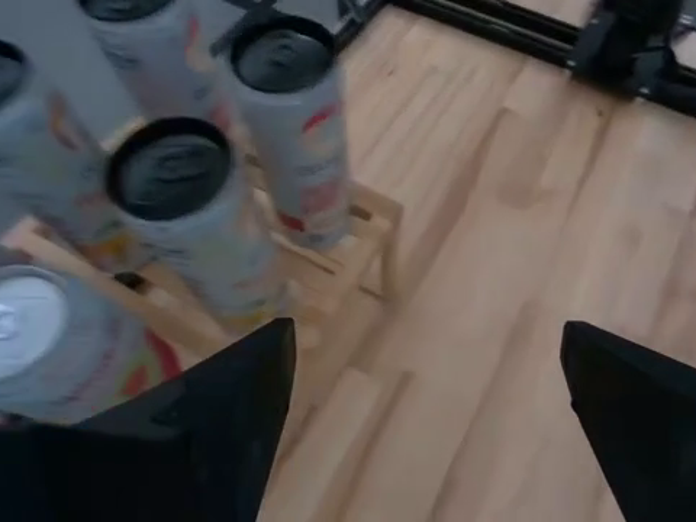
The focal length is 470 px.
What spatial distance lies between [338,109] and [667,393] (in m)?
0.219

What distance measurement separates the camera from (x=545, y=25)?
27.54 inches

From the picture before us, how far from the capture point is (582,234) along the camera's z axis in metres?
0.544

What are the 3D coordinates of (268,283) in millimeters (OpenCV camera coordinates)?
(-45, 13, 279)

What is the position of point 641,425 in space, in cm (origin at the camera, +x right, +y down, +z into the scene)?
(5.0, 2.8, 7.4)

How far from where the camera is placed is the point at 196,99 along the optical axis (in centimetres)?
30.3

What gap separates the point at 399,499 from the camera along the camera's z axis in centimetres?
43.0

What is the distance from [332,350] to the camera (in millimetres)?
499

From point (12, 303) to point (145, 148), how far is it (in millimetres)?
92

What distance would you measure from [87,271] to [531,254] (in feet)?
1.452

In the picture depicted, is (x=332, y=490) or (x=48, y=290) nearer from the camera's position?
(x=48, y=290)

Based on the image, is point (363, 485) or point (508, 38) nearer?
point (363, 485)

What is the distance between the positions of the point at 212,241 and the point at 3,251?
0.160 metres

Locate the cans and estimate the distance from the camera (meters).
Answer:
(197,218), 0.201 meters

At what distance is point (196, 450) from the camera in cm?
6.4

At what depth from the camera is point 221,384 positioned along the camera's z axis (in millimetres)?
73

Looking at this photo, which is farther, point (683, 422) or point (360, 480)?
point (360, 480)

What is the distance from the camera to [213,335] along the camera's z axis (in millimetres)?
334
